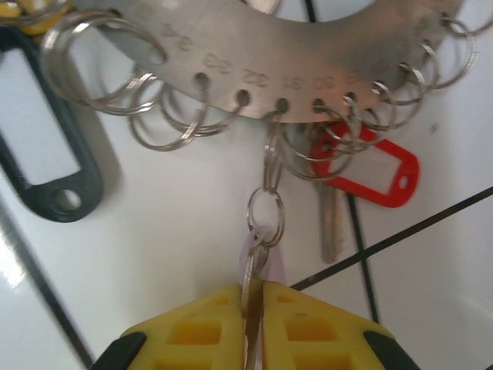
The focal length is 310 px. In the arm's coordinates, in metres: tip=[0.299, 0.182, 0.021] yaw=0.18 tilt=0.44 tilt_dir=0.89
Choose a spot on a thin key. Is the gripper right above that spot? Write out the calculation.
Thin key: at (249, 266)
Where the gripper would land: (242, 284)
Gap right in the image ≈ -0.002 m
Gap up in the image ≈ 0.013 m
Image right, in the arm's axes = (cos(yaw), sin(yaw)) = (cos(0.18), sin(0.18)) = (0.984, 0.179)
Image up, in the arm's axes = (-sin(yaw), cos(yaw)) = (-0.179, 0.984)
Move = gap right · image right + gap up · image up = -0.002 · (0.984, 0.179) + 0.013 · (-0.179, 0.984) = (-0.004, 0.012) m
Target = tip + move = (0.299, 0.182) + (-0.004, 0.012) = (0.295, 0.194) m
Length of the move = √((-0.004)² + 0.012²) = 0.013 m
Lined up (within 0.02 m)? 0.013 < 0.02, so yes
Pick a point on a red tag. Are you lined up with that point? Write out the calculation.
Red tag: at (377, 177)
Where the gripper would land: (242, 284)
Gap right in the image ≈ 0.053 m
Gap up in the image ≈ 0.033 m
Image right, in the arm's axes = (cos(yaw), sin(yaw)) = (cos(0.18), sin(0.18)) = (0.984, 0.179)
Image up, in the arm's axes = (-sin(yaw), cos(yaw)) = (-0.179, 0.984)
Move = gap right · image right + gap up · image up = 0.053 · (0.984, 0.179) + 0.033 · (-0.179, 0.984) = (0.046, 0.042) m
Target = tip + move = (0.299, 0.182) + (0.046, 0.042) = (0.345, 0.224) m
Length of the move = √(0.046² + 0.042²) = 0.062 m
Lined up (within 0.02 m)? 0.062 ≥ 0.02, so no
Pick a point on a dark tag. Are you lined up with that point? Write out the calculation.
Dark tag: at (46, 154)
Where the gripper would land: (242, 284)
Gap right in the image ≈ -0.053 m
Gap up in the image ≈ 0.046 m
Image right, in the arm's axes = (cos(yaw), sin(yaw)) = (cos(0.18), sin(0.18)) = (0.984, 0.179)
Image up, in the arm's axes = (-sin(yaw), cos(yaw)) = (-0.179, 0.984)
Move = gap right · image right + gap up · image up = -0.053 · (0.984, 0.179) + 0.046 · (-0.179, 0.984) = (-0.060, 0.036) m
Target = tip + move = (0.299, 0.182) + (-0.060, 0.036) = (0.239, 0.218) m
Length of the move = √((-0.060)² + 0.036²) = 0.070 m
Lined up (within 0.02 m)? 0.070 ≥ 0.02, so no
